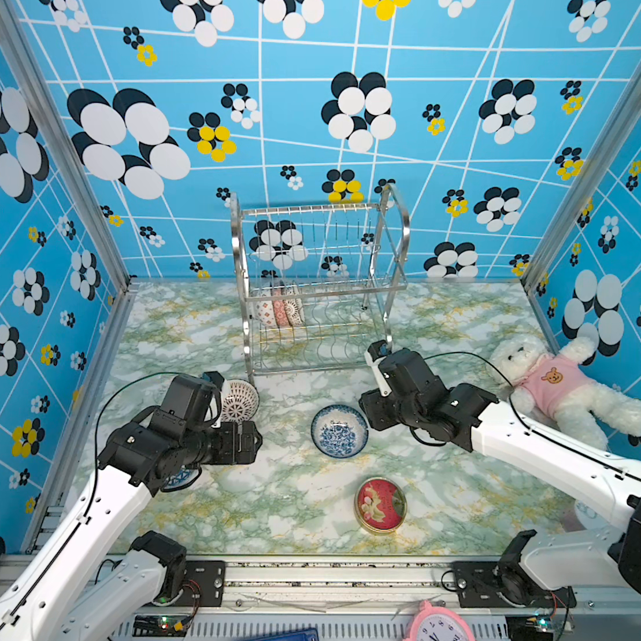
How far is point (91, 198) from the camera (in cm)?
103.8
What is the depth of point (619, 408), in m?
0.816
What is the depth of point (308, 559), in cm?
79.2
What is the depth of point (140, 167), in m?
0.998
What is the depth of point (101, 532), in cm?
45.4
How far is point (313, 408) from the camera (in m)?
0.977
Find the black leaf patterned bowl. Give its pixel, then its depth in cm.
(282, 319), 100.2 cm
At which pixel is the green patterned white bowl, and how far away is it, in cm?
(265, 308), 98.8 cm
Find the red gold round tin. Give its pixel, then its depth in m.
(381, 504), 0.805 m
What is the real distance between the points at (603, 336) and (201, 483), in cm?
95.6
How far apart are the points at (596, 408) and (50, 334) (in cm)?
115.9
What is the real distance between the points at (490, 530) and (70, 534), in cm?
72.6
